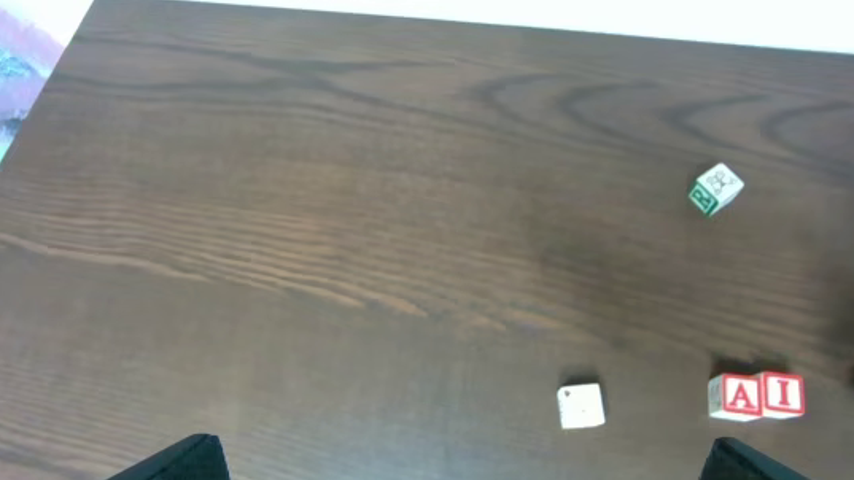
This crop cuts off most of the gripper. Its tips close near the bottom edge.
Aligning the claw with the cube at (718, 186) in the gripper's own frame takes 23.0 cm to the right and 5.5 cm down.
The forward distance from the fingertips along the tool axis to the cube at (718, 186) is 37.7 cm.
